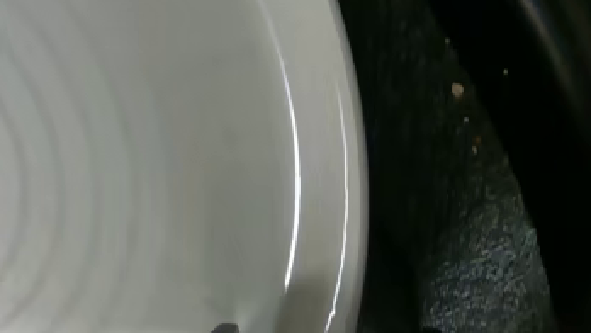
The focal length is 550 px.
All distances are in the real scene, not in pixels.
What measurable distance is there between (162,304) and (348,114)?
0.173ft

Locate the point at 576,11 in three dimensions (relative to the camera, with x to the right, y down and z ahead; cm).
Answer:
(3.8, -2.1, 7.2)

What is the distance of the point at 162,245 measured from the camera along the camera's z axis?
0.107 meters

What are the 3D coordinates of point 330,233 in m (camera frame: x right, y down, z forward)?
(0.006, 0.011, 0.095)

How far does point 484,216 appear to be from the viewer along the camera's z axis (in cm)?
9.8

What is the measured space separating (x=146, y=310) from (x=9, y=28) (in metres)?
0.060

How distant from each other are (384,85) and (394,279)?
0.036 m

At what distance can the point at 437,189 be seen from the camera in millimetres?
99

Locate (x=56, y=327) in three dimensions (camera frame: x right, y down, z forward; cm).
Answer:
(-4.8, 3.2, 11.4)

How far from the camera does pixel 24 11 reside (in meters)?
0.103

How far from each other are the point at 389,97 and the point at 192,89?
1.40 inches

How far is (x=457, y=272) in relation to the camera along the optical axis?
0.101 m

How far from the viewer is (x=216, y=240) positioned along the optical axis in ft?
0.342

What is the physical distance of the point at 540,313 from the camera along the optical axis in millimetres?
100

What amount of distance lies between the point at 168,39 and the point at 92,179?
3.1cm

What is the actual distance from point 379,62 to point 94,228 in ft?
0.208

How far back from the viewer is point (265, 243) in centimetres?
10.1

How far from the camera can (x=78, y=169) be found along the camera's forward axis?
10.8cm
